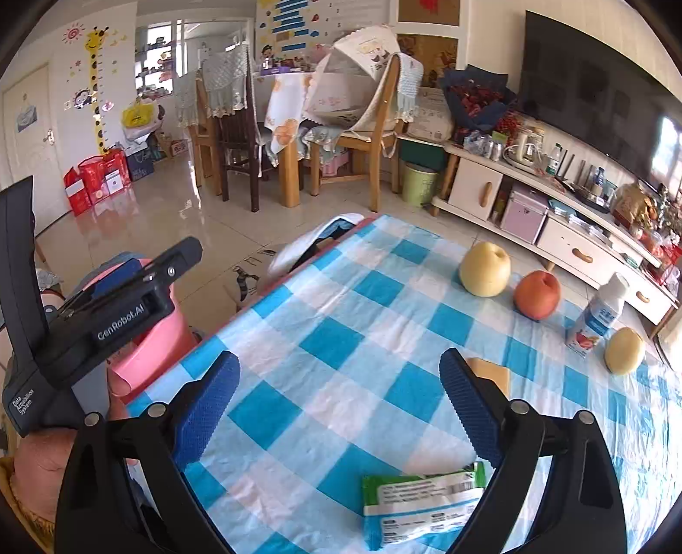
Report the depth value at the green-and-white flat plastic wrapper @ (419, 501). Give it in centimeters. Approximately 15.2 cm.
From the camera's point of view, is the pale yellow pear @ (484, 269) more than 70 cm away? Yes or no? No.
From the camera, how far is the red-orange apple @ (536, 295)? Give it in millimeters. Approximately 307 mm.
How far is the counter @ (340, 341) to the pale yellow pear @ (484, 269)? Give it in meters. Approximately 0.218 m.
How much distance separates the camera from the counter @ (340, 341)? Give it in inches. Approximately 11.9 in.
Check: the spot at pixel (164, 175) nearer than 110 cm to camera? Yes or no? No.
